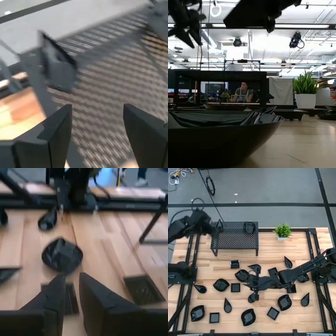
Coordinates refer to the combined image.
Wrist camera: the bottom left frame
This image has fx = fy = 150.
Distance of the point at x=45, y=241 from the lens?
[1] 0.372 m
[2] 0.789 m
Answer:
1
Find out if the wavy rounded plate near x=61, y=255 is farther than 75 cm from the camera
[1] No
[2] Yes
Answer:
1
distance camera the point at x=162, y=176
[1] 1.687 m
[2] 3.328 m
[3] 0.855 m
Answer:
2
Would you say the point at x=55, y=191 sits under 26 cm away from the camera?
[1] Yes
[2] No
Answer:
2
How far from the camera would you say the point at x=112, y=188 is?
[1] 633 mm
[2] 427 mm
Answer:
1
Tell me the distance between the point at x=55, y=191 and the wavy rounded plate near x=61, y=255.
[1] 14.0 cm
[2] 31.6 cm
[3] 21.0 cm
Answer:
2
